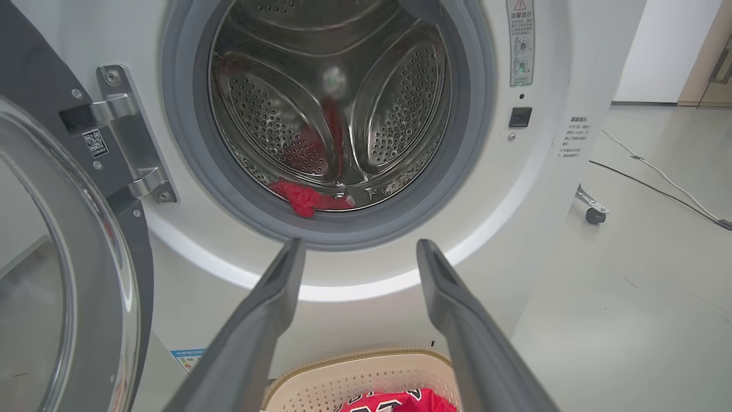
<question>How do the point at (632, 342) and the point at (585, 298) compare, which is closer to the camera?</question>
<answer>The point at (632, 342)</answer>
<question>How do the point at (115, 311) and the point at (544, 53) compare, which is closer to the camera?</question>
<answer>The point at (115, 311)</answer>
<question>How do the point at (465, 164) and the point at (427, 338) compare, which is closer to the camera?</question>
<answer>The point at (465, 164)</answer>
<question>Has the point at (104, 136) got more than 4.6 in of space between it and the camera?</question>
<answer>Yes</answer>
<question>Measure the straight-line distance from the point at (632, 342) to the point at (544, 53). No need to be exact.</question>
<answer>25 in</answer>
